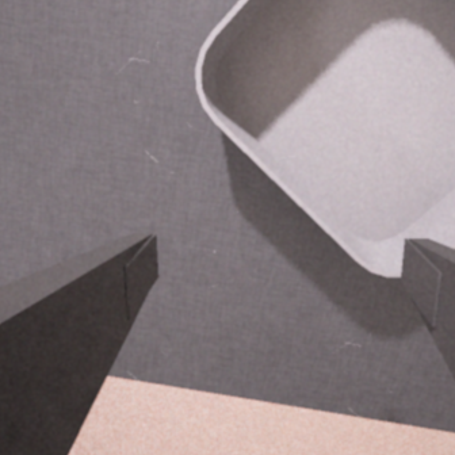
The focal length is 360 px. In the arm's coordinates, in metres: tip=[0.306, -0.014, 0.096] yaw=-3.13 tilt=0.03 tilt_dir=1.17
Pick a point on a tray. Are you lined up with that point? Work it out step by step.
Tray: at (404, 64)
Where the gripper would land: (278, 180)
Error right in the image ≈ 0.069 m
Error up in the image ≈ 0.070 m
Image right, in the arm's axes = (cos(yaw), sin(yaw)) = (cos(-3.13), sin(-3.13)) = (-1.000, -0.012)
Image up, in the arm's axes = (-sin(yaw), cos(yaw)) = (0.012, -1.000)
Move = error right × image right + error up × image up = 0.069 × (-1.000, -0.012) + 0.070 × (0.012, -1.000) = (-0.068, -0.071) m
New position = tip + move = (0.306, -0.014) + (-0.068, -0.071) = (0.238, -0.085) m
Length of the move = √((-0.068)² + (-0.071)²) = 0.098 m
Lined up (within 0.02 m)? 0.098 ≥ 0.02, so no
